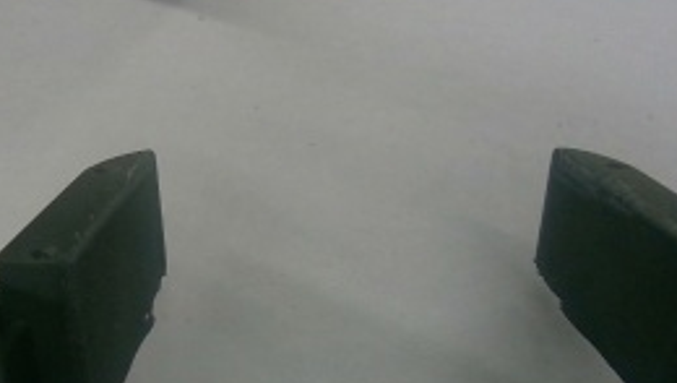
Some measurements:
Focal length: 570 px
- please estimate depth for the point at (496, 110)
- approx. 133 millimetres
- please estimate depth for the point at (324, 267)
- approx. 115 millimetres
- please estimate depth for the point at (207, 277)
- approx. 114 millimetres
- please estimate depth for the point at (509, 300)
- approx. 111 millimetres
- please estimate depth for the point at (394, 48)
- approx. 143 millimetres
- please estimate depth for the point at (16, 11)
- approx. 155 millimetres
